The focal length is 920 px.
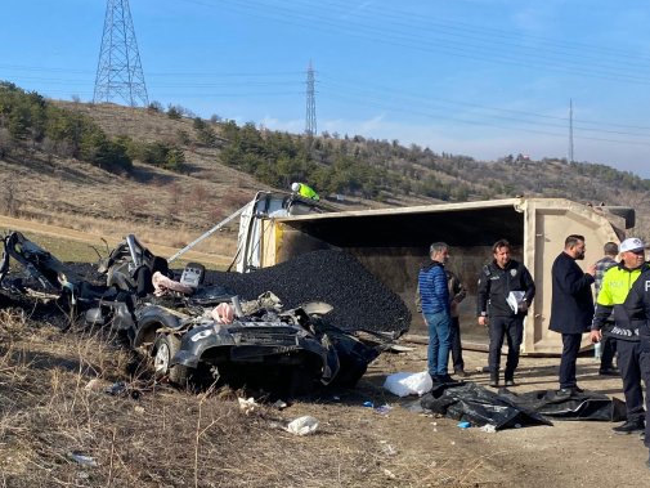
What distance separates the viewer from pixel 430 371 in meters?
10.0

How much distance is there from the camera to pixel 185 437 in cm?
656

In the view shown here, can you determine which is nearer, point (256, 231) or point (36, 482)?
point (36, 482)

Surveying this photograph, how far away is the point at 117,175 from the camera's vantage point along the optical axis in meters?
52.5

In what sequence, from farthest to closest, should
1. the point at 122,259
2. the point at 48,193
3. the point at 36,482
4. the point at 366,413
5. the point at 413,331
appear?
the point at 48,193 → the point at 413,331 → the point at 122,259 → the point at 366,413 → the point at 36,482

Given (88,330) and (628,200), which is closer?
(88,330)

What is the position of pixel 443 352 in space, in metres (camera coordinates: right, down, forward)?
(1.20, 1.12, 9.81)

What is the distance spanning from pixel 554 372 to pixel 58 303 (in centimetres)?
580

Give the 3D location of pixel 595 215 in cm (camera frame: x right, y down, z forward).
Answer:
(330, -35, 1196)

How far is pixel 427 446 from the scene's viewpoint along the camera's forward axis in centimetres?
762

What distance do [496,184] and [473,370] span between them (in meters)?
68.1

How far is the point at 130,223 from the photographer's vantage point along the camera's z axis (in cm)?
3842

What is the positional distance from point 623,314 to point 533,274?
14.0 feet

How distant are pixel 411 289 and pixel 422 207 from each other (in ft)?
6.02

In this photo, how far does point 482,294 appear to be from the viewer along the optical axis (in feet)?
33.7

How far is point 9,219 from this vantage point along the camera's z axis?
93.7 ft

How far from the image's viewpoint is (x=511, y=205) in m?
12.3

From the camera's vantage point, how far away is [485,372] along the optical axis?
11146 millimetres

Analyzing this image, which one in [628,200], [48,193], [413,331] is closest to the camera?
[413,331]

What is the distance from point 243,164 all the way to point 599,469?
195ft

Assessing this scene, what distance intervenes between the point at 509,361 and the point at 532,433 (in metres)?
2.08

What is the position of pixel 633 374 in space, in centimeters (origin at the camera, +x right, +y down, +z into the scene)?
(254, 108, 814)

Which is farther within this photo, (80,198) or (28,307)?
(80,198)
